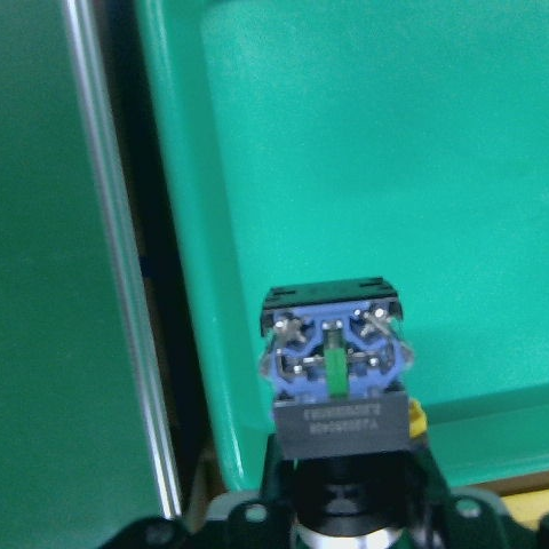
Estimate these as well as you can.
(1) What's the forward offset of the green tray at 466,151 from the fingertips along the tool axis, in inches? Just the number.
Solution: 4
(2) what's the in-plane offset to the green tray at 466,151 from the tool tip's line
[inches]
Solution: 2 right, 4 up
